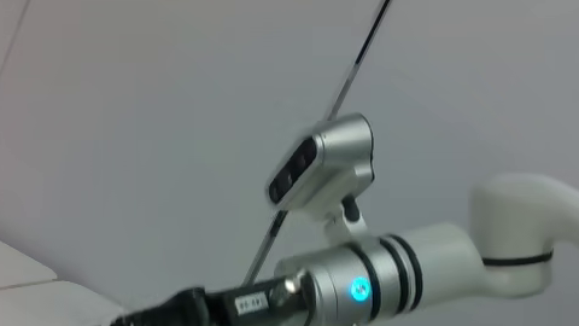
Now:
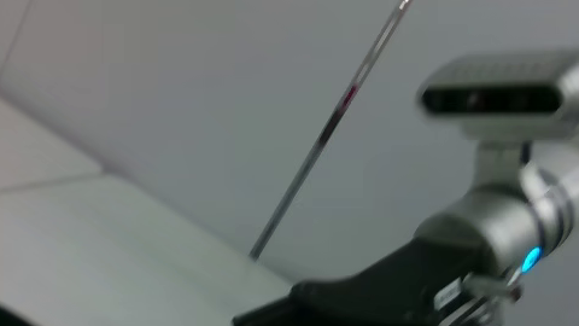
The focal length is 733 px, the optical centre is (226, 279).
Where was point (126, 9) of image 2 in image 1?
[74, 122]
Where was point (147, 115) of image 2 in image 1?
[99, 220]
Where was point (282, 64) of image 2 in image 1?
[228, 164]
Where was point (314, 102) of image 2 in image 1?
[261, 198]
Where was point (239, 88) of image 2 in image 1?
[188, 189]
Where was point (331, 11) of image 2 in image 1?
[270, 113]
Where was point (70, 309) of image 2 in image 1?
out of view
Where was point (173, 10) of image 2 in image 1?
[120, 120]
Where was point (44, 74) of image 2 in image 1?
out of view
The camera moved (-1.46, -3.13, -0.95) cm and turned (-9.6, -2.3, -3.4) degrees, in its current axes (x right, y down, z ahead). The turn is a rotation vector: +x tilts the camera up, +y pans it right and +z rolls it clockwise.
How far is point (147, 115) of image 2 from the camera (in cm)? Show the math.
Match in image 1: (99, 220)
Lens distortion: small
Without the rotation = (99, 220) rotated by (9.6, 2.3, 3.4) degrees = (133, 87)
Disparity in y = 87 - 115 = -28 px
Pixels from centre = 87 - 279 = -192 px
Depth = (focal length · move down - pixels from centre · move ahead) / disparity = (733 · (-3.13) - (-192) · (-0.95)) / (-28) = (-2294.29 - 182.4) / (-28) = -2476.69 / (-28) = 88.5 cm
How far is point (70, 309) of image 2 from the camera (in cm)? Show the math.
Match in image 1: out of view, so can't triangulate
Depth by eye ≈ 55.2 cm
